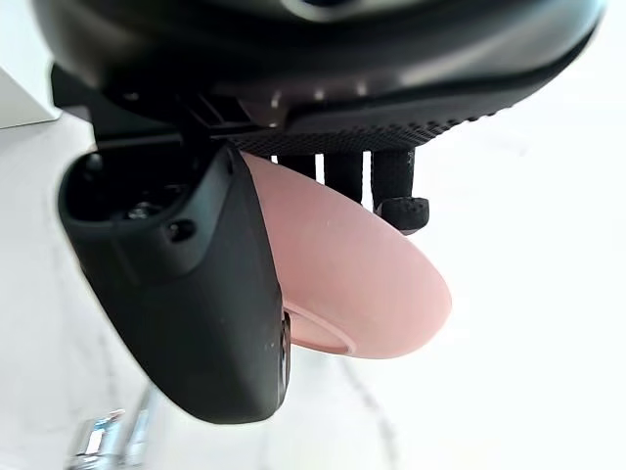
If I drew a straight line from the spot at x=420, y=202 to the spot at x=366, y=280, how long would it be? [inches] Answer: ~2.0 inches
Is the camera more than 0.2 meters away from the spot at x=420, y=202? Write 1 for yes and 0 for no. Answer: 0
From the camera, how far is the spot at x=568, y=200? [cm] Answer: Depth: 46.6 centimeters.
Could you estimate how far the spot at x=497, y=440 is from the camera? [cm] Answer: Close to 33.9 centimeters.
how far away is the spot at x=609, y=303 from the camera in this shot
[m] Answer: About 0.391 meters from the camera.
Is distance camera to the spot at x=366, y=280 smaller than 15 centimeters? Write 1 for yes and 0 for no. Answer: 1
